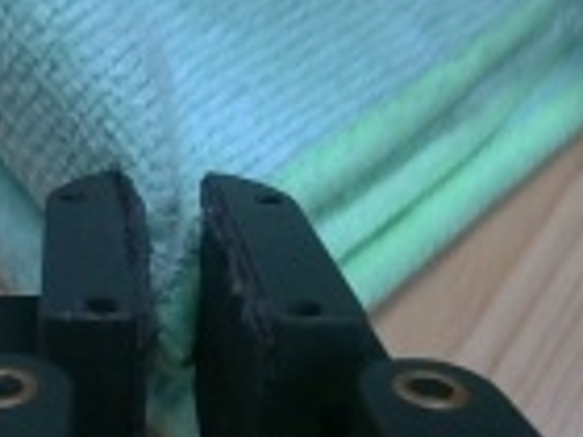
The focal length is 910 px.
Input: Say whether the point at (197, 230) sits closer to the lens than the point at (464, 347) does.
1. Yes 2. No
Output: 1. Yes
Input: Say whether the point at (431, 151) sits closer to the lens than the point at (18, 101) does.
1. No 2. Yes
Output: 1. No
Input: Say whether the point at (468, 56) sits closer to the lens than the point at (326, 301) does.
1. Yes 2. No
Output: 2. No
